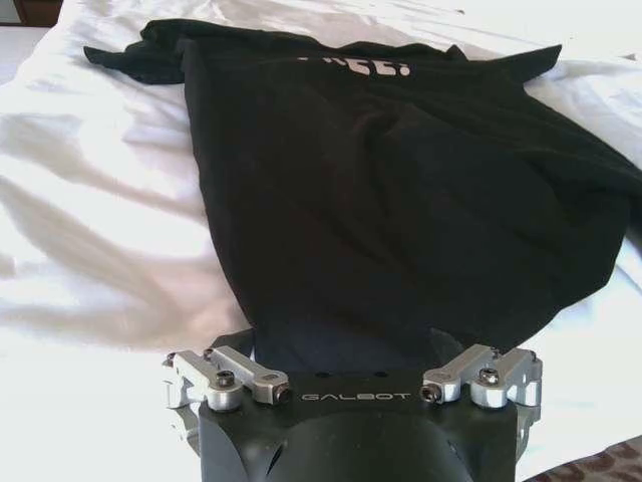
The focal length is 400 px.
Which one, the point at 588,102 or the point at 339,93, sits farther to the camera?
the point at 588,102

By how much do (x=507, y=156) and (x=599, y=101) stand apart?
0.363 meters

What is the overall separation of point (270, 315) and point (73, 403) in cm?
10.6

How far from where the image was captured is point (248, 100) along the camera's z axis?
40.7 cm

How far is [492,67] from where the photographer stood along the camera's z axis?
586 millimetres

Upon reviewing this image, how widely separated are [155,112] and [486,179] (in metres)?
0.307

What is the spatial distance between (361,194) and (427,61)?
0.423 meters

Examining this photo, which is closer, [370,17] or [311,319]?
[311,319]

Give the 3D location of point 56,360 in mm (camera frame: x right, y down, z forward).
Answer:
(-133, 57, 196)

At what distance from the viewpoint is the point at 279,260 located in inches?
9.97

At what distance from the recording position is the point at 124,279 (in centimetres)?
23.0

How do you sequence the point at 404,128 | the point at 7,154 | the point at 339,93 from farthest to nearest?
the point at 339,93
the point at 404,128
the point at 7,154

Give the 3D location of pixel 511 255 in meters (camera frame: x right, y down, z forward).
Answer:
(0.135, 0.007, 0.283)

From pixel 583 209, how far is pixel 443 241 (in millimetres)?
141

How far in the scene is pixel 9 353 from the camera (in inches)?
7.58

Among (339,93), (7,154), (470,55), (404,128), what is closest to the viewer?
(7,154)

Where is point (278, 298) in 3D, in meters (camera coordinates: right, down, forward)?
(-0.026, 0.031, 0.232)

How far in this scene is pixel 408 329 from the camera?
0.230 metres

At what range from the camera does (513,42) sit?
84.0 centimetres

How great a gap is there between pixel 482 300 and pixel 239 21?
0.725m

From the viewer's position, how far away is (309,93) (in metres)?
0.447

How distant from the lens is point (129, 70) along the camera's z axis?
449 millimetres

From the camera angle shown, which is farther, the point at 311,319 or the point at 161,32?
the point at 161,32
